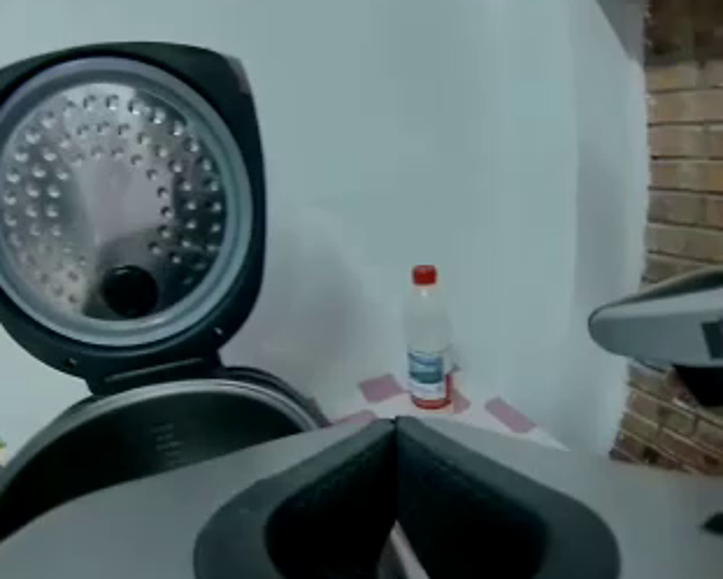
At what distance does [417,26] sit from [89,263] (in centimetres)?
54.2

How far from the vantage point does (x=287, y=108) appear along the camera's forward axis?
434mm

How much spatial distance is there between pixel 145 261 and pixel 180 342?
7.7 centimetres

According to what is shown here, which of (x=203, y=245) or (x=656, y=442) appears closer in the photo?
(x=203, y=245)

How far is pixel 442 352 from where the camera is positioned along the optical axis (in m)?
0.434

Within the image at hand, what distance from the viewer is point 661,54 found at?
39.9 centimetres

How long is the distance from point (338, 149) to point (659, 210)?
57.9cm

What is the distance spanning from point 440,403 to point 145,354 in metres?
0.355

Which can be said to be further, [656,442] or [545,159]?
[656,442]

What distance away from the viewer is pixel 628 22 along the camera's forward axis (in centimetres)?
40.3

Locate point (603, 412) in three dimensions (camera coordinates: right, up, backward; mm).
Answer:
(522, -284, -653)

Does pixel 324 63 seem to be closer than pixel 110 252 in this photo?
No

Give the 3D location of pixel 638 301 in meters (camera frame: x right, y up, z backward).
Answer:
(0.155, -0.010, -0.163)

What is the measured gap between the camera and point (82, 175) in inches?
8.98

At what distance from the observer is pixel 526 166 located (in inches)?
21.48

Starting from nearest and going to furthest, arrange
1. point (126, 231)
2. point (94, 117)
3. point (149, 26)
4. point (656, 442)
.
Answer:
point (94, 117) → point (126, 231) → point (149, 26) → point (656, 442)

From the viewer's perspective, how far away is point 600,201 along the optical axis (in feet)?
1.599

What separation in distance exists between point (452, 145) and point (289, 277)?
1.113ft

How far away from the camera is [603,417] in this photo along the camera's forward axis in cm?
65.7

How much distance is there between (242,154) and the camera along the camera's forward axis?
0.262 metres

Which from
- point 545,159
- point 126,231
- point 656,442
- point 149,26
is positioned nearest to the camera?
point 126,231

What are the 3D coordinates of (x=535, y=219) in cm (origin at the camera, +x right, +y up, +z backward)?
(30.5, 12.0, -55.8)

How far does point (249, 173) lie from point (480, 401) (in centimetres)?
45.4
